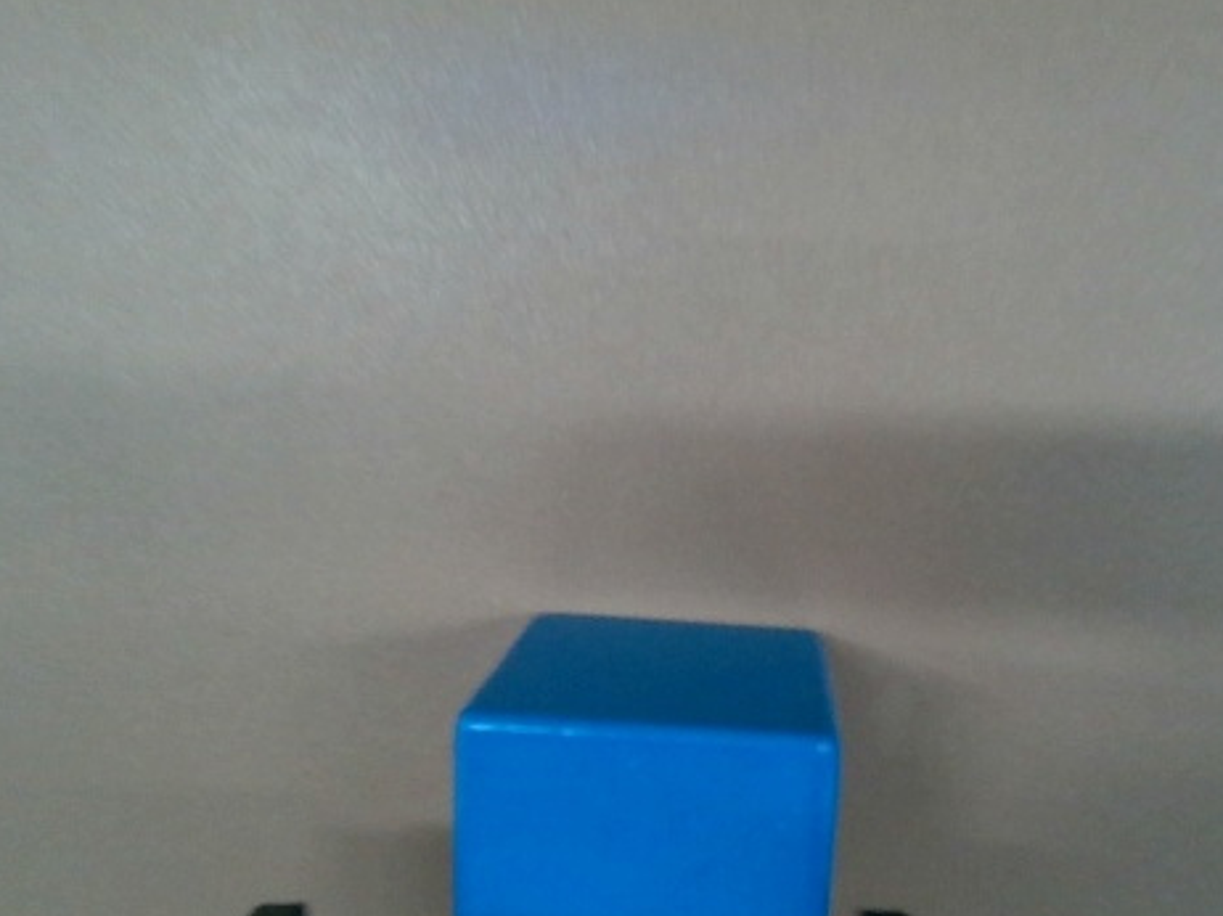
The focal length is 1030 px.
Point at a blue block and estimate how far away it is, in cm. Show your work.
Position in the image: (644, 763)
Opposite edges: (455, 829), (830, 856)
Size in pixels = √((830 - 455)² + (856 - 829)²) = 376 px
True size ≈ 4.8 cm
Distance from the camera = focal length · true size / size in pixels = 1030 · 4.8 / 376 = 13.1 cm
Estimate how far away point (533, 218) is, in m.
0.160
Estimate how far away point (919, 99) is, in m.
0.152
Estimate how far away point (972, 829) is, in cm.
17.8
